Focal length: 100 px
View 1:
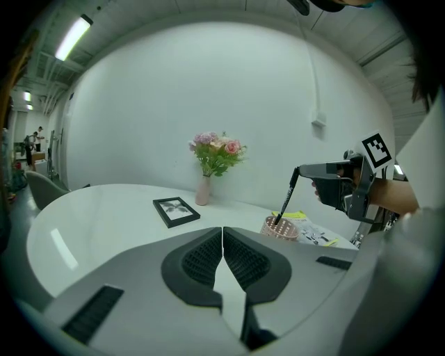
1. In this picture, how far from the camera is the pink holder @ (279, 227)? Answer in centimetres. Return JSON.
{"result_cm": 24.1}
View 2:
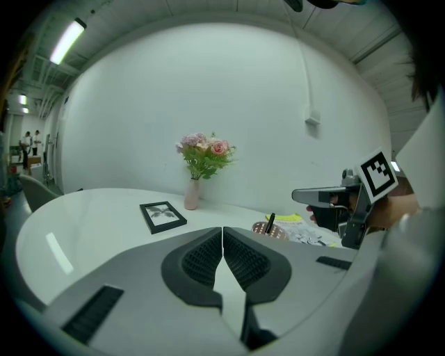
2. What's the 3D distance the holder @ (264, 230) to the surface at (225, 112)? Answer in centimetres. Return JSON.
{"result_cm": 53.3}
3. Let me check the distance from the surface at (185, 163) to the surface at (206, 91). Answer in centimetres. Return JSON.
{"result_cm": 41.5}
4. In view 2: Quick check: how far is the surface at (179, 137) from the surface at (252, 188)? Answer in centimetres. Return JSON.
{"result_cm": 46.7}
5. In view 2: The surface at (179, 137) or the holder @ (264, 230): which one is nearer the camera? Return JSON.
{"result": "holder @ (264, 230)"}
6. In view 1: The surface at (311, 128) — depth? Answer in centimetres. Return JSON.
{"result_cm": 48.4}
